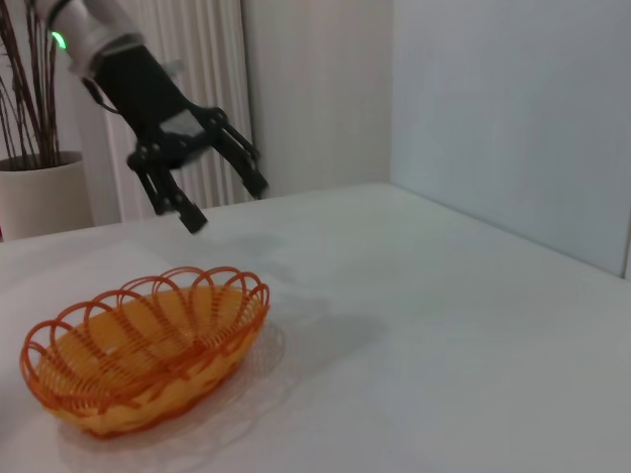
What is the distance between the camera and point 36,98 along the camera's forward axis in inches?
85.13

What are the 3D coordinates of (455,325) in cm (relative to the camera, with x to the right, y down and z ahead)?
(11.1, 7.0, 48.4)

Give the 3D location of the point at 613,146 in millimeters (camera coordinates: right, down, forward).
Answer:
(263, -79, 541)

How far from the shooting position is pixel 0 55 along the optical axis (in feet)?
7.295

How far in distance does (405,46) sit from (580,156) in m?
0.320

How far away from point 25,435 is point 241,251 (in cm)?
30.8

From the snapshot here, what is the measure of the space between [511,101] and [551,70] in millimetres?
63

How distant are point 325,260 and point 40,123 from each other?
1.916 metres

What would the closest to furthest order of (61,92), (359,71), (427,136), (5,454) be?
(5,454), (427,136), (359,71), (61,92)

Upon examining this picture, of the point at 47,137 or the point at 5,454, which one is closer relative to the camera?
the point at 5,454

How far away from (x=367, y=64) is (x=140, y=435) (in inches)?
34.49

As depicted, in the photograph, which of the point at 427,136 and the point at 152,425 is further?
the point at 427,136

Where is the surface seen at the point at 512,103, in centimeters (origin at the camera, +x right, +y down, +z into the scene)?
(20.7, -14.0, 64.4)

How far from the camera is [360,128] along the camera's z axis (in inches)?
46.45

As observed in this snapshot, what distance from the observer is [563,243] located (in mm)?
613

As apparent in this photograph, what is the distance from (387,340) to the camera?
466 millimetres

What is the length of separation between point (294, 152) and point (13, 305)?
1.055m

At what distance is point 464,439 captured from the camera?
0.358m

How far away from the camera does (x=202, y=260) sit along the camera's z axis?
24.88 inches

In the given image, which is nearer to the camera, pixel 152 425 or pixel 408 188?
pixel 152 425

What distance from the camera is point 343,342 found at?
0.466m

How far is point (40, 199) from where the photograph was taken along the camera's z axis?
2128mm

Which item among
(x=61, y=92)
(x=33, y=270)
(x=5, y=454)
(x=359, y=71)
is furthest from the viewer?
(x=61, y=92)
